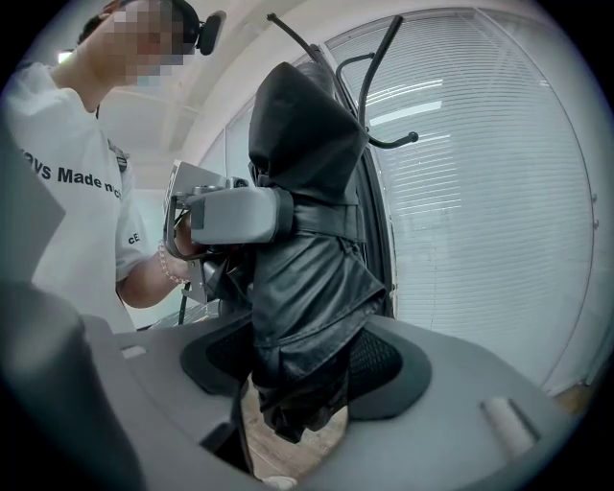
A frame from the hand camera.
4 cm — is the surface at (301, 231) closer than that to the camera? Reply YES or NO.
NO.
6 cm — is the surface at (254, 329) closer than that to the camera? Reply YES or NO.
NO.
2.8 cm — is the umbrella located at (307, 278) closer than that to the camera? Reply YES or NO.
NO.
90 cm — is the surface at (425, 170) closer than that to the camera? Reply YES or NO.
YES.
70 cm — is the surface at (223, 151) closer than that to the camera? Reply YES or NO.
NO.
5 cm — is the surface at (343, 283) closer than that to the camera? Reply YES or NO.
NO.
